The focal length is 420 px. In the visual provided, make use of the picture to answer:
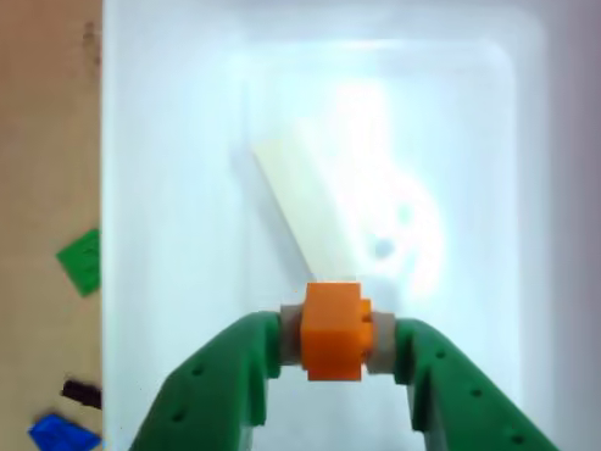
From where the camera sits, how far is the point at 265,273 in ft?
0.734

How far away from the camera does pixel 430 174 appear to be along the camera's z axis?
0.222 meters

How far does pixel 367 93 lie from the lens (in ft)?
0.734

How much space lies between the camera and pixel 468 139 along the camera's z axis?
0.730 feet

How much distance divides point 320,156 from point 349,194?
0.083ft

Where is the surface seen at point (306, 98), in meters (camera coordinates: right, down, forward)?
(0.003, -0.068, 0.224)

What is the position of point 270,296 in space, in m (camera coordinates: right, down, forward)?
(-0.016, 0.038, 0.223)

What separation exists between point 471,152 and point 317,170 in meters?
0.081

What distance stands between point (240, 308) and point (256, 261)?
0.026 m

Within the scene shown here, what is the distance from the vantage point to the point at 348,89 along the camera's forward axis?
0.224 m

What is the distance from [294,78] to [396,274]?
11.7cm

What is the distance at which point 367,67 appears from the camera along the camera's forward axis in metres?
0.224

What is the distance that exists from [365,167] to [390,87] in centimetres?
4.5

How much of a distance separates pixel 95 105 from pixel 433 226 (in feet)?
0.651

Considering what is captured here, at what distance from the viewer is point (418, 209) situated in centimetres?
22.2

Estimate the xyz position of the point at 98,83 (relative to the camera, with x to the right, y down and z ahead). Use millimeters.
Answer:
(-115, -81, 238)

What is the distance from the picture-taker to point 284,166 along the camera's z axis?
223mm

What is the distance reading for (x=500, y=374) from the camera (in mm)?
221
